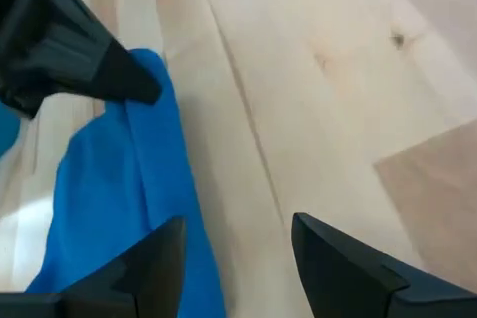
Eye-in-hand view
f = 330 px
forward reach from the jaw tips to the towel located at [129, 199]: 7.5 cm
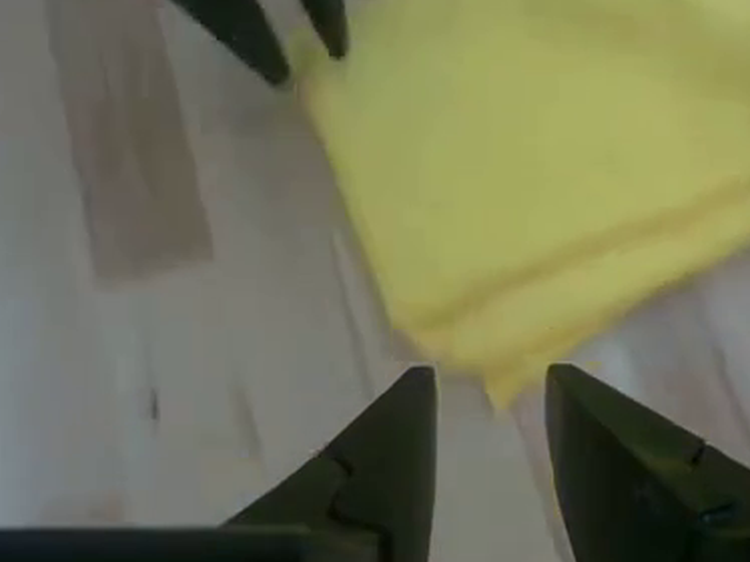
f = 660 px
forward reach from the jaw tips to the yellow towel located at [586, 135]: 16.5 cm
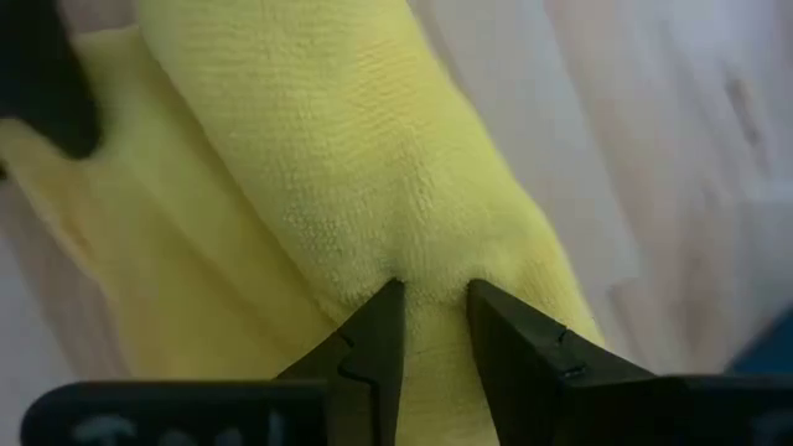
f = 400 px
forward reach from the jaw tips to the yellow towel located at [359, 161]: 2.0 cm
